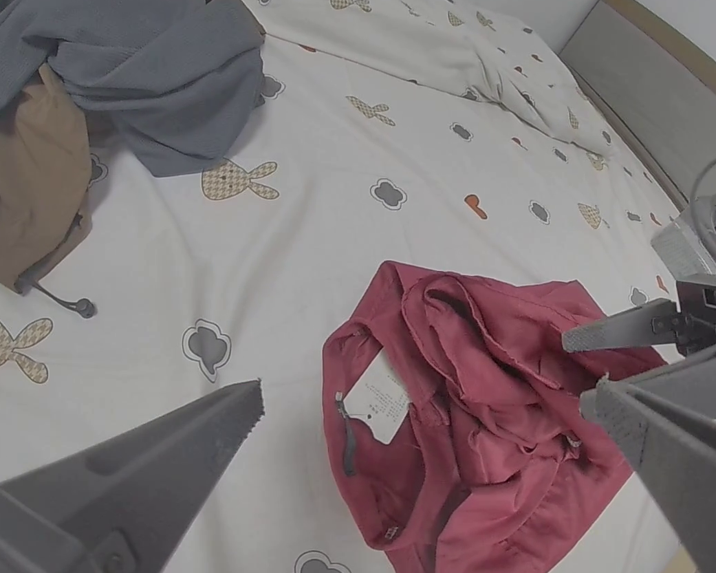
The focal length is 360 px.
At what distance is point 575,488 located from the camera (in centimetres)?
27.6

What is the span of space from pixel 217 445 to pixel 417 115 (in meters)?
0.570

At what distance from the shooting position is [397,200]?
41.7cm

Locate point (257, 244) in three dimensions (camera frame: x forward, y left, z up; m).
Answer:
(0.327, 0.092, 0.036)

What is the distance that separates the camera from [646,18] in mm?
792

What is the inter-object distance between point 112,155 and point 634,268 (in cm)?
78.5

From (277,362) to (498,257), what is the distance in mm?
291

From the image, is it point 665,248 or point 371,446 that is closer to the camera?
point 371,446

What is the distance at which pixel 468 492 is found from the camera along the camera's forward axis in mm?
244

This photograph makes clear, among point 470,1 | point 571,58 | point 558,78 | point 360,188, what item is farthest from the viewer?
point 571,58

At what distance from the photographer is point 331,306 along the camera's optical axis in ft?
1.059

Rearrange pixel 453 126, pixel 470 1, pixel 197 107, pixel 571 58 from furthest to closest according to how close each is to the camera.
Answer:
pixel 571 58 → pixel 470 1 → pixel 453 126 → pixel 197 107

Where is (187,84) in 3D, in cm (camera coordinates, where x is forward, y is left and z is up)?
(28.4, 16.5, 17.5)

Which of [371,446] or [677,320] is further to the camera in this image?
[371,446]

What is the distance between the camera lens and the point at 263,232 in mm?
336

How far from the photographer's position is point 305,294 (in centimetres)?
32.0

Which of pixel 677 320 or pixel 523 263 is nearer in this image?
pixel 677 320

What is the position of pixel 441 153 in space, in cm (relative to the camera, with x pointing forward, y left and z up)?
(50.0, -12.4, 19.9)

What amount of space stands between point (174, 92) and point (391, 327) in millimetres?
280

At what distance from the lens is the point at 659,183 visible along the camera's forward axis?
0.865 m

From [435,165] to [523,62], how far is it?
2.216 feet

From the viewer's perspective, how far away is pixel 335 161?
41.3 cm

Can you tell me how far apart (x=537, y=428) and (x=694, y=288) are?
0.513 ft
